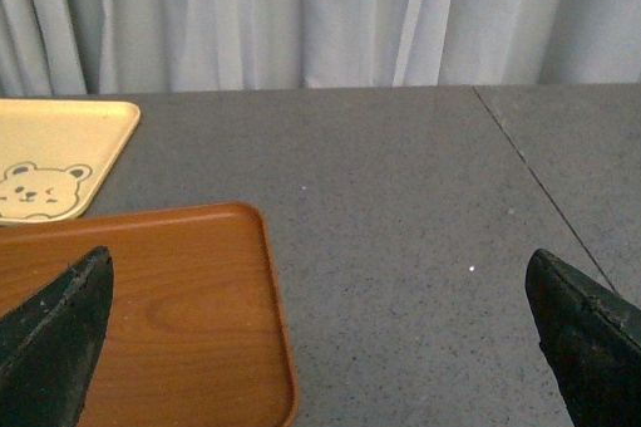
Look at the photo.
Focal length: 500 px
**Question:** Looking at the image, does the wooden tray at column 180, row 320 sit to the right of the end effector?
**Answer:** No.

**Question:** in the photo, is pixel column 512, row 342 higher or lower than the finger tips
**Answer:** Pixel column 512, row 342 is lower in the photo.

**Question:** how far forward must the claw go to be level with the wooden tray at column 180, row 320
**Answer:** 18.1 centimeters more.

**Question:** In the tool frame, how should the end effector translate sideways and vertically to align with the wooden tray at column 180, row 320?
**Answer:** Shift 8.2 centimeters left and 22.6 centimeters down.

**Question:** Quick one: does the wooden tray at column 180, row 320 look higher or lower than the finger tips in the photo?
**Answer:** In the photo, the wooden tray at column 180, row 320 appears lower than the finger tips.

